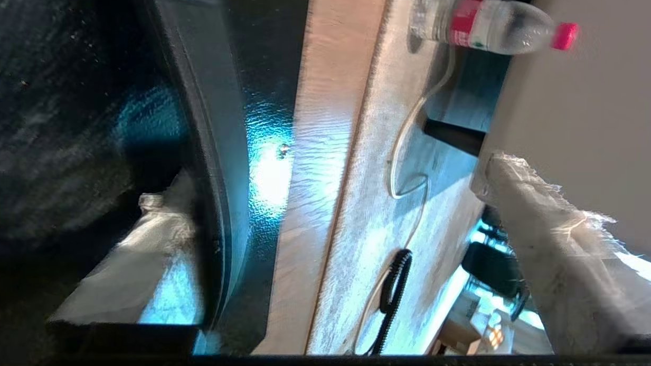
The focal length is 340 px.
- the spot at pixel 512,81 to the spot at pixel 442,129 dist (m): 0.159
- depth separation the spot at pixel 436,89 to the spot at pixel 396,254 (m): 0.205
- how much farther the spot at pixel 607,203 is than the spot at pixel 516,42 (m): 0.081
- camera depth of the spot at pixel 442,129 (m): 0.686
